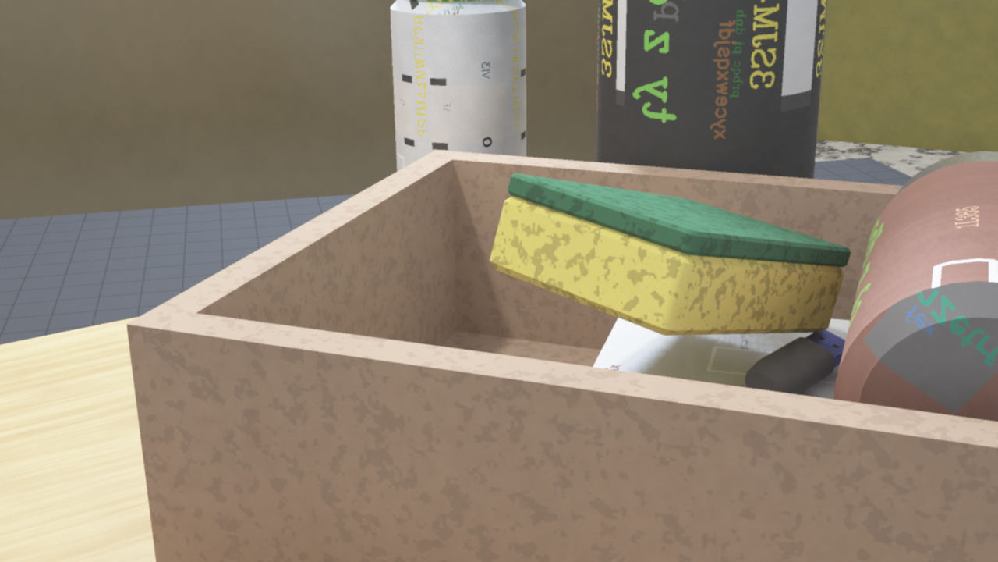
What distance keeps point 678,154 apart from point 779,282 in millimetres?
131

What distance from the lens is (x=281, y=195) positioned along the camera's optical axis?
83.3 cm

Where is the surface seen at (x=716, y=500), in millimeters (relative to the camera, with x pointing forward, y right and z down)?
(267, 48, 48)

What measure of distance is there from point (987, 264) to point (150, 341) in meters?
0.20

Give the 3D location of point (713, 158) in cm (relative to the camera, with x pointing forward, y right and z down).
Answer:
(45.1, 8.0, -4.5)

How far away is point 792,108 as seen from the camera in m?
0.45

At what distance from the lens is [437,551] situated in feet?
0.98

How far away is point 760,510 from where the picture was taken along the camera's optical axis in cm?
26.4

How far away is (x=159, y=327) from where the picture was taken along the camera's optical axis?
12.12 inches

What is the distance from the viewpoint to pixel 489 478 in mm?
286

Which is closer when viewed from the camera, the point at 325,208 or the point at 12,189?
the point at 325,208

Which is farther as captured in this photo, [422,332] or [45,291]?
[45,291]

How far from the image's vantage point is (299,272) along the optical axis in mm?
367

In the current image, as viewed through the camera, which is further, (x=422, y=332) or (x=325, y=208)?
(x=325, y=208)

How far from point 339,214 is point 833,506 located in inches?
7.99

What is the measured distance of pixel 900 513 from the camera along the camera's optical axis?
252mm

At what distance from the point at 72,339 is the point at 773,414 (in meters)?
0.34
